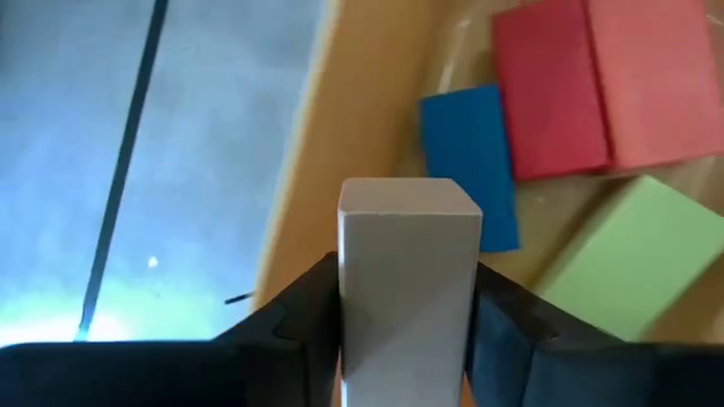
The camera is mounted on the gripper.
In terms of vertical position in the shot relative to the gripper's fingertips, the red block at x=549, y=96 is further up.
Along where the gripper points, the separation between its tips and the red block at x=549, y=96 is 26 mm.
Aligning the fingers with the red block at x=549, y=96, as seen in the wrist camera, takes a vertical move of 49 mm up.
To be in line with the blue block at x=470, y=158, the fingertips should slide 27 mm to the right.
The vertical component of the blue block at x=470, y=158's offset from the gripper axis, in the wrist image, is 27 mm up.
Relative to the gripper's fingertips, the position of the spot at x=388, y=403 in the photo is lower.
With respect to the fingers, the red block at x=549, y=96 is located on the right.
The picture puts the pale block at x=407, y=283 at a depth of 78 mm.
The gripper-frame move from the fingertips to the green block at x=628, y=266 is 70 mm to the right, 0 mm up and 2 mm forward.
